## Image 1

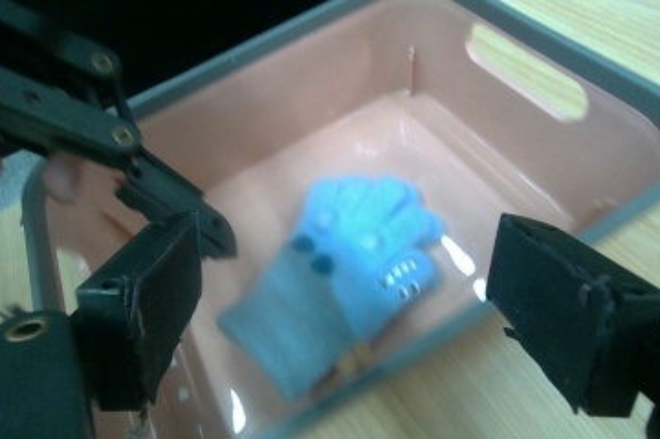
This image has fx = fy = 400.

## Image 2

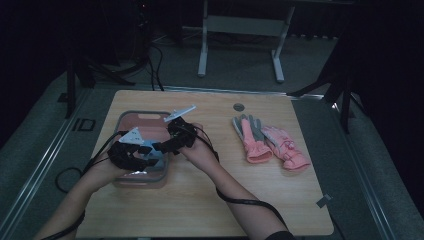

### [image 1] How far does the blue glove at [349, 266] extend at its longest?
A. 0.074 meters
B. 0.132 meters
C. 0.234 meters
B

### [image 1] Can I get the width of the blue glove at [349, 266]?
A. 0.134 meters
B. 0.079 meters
B

